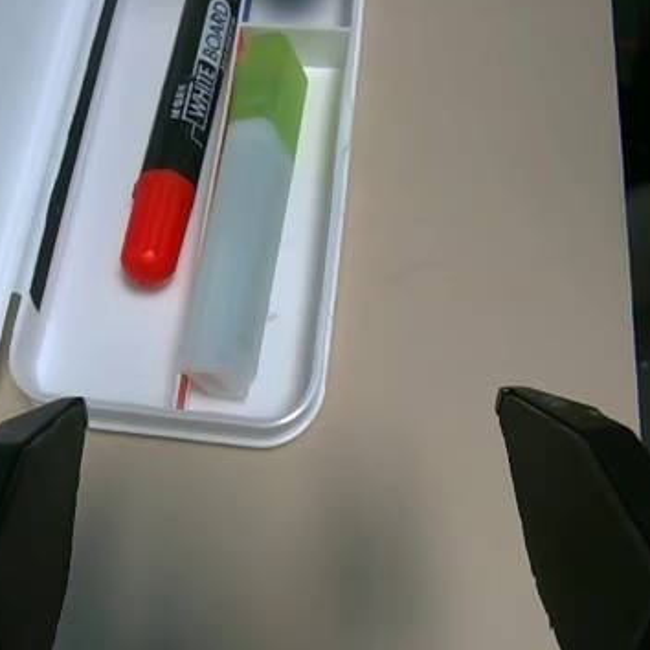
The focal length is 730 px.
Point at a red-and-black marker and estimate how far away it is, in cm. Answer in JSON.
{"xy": [202, 54], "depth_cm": 22.6}
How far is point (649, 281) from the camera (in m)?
0.384
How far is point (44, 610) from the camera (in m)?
0.097
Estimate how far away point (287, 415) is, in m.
0.190
